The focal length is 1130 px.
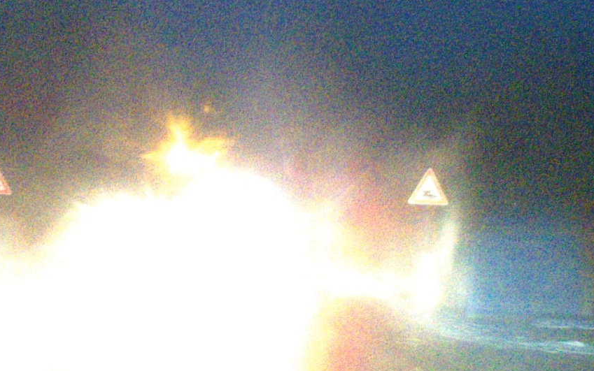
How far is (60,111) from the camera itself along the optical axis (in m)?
24.5

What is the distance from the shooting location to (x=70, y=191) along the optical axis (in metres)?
24.6

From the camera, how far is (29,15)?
24221 mm

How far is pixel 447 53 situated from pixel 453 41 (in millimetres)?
264

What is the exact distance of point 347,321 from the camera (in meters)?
24.6

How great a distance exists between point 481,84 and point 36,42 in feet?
31.4

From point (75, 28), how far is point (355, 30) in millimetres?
6018

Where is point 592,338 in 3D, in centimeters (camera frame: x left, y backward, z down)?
(-531, -2012, 262)

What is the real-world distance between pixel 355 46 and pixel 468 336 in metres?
6.90

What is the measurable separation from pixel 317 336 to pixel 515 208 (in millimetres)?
5000

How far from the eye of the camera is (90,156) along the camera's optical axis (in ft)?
81.0

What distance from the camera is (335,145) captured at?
974 inches

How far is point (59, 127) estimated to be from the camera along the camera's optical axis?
24606 millimetres

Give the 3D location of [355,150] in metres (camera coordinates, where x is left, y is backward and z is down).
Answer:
(-1.26, -24.32, -0.71)

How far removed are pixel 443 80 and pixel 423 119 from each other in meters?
0.90

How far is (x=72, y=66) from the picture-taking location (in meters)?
24.5

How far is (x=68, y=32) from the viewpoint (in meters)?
24.5

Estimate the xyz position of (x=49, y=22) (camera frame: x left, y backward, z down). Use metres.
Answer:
(5.27, -24.35, -3.32)
